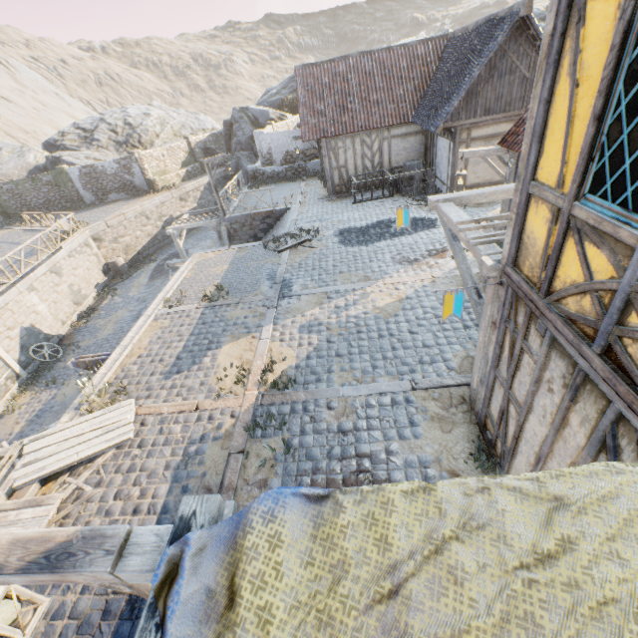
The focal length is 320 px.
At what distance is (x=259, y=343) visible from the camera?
27.0 feet

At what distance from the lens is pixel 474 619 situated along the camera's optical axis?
4.63 feet

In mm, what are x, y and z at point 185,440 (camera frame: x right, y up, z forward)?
(-2607, -2373, 6250)

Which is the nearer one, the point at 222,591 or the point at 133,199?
the point at 222,591

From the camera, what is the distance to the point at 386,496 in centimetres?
188

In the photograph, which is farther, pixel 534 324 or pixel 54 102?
pixel 54 102

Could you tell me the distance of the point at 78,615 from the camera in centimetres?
426

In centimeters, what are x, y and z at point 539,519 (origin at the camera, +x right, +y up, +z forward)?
(116, -105, 167)

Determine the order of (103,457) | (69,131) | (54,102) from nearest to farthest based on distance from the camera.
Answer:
(103,457), (69,131), (54,102)

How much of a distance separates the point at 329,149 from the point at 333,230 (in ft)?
18.1

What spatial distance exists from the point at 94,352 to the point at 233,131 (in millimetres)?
24785

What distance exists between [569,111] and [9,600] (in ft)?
19.4

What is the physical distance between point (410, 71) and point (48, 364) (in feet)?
73.3

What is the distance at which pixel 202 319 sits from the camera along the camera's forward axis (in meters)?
9.71

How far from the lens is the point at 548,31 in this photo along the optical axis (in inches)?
105

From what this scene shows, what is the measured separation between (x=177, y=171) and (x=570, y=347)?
108 ft

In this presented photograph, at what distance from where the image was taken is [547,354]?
10.6 ft

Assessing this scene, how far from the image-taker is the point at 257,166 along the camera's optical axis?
24.2 meters

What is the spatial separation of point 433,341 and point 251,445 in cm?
450

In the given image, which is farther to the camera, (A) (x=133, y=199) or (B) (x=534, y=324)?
(A) (x=133, y=199)

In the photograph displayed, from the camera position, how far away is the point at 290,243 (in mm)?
13211

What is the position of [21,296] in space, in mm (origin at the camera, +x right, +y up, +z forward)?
(-13948, 1051, 14953)

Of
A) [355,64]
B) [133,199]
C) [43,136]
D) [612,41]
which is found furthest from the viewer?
[43,136]
